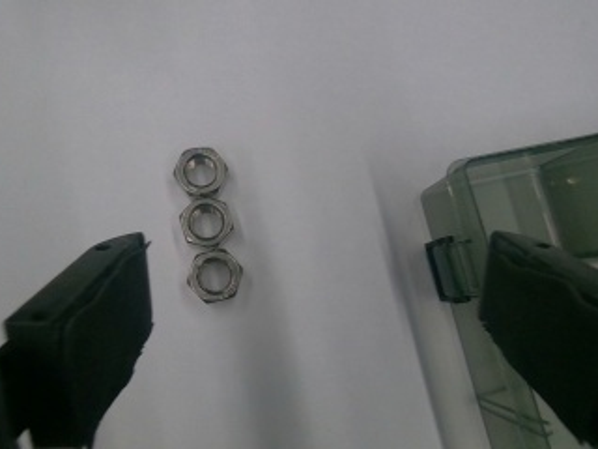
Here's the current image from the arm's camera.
Does the shiny metal nut located at [200, 171] come in narrower than 4 cm?
A: No
B: Yes
B: Yes
In this gripper camera view, is the hexagonal nut located at [210, 294] narrow enough to fit between fingers that open to 1 cm?
A: No
B: Yes
A: No
In this photo, would you say the shiny metal nut located at [200, 171] is down or up from the hexagonal nut located at [210, 294]?
A: up
B: down
A: up
